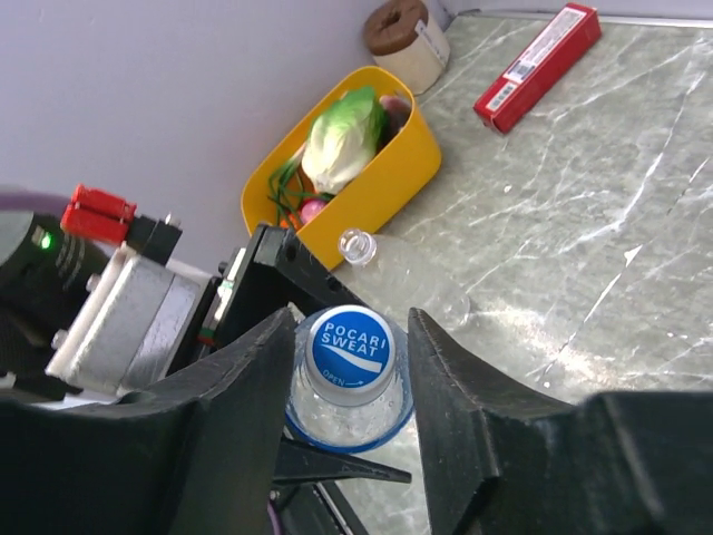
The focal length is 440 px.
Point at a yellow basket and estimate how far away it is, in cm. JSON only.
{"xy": [409, 161], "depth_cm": 60.2}
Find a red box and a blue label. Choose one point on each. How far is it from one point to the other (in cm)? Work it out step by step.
Red box: at (570, 33), depth ~ 57.1 cm
Blue label: at (350, 344), depth ~ 14.3 cm
Difference in the image plane ~ 43.1 cm
Depth difference = 57.1 - 14.3 = 42.8 cm
Total distance = sqrt(difference in the image plane**2 + depth difference**2) = sqrt(43.1**2 + 42.8**2) = 60.7 cm
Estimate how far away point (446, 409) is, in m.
0.080
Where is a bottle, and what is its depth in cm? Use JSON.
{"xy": [350, 401], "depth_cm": 14.3}
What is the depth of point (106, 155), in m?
0.623
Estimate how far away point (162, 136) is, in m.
0.653
